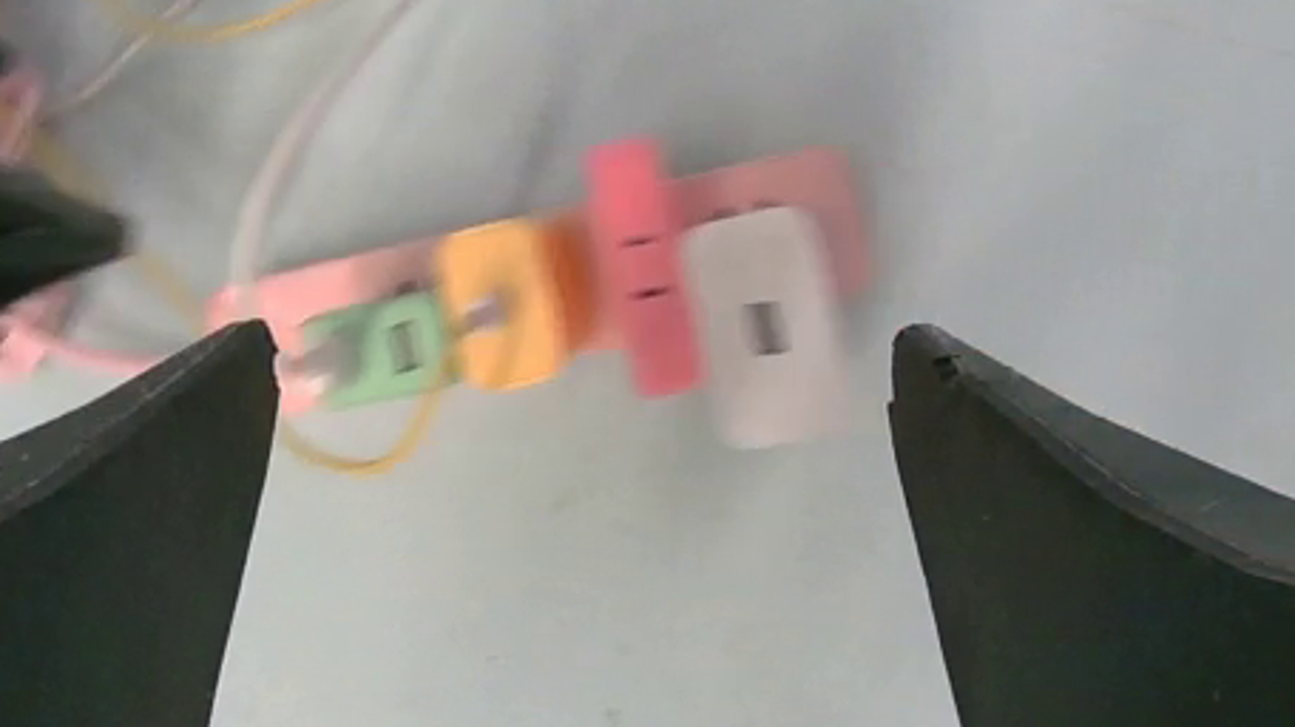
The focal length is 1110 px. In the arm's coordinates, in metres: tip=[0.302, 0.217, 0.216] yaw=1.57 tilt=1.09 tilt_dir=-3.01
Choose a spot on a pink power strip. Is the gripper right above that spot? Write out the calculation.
Pink power strip: pixel (813, 177)
Spot straight below the gripper: (718, 374)
Gap right in the image ~ 0.026 m
Gap up in the image ~ 0.059 m
Image right, in the arm's axes = (cos(yaw), sin(yaw)) = (cos(1.57), sin(1.57)) = (0.001, 1.000)
Image up, in the arm's axes = (-sin(yaw), cos(yaw)) = (-1.000, 0.001)
Move = gap right * image right + gap up * image up = 0.026 * (0.001, 1.000) + 0.059 * (-1.000, 0.001) = (-0.059, 0.026) m
New position = tip + move = (0.302, 0.217) + (-0.059, 0.026) = (0.243, 0.243) m
Length of the move = sqrt((-0.059)**2 + 0.026**2) = 0.064 m
Lined up (within 0.02 m)? 0.064 >= 0.02, so no
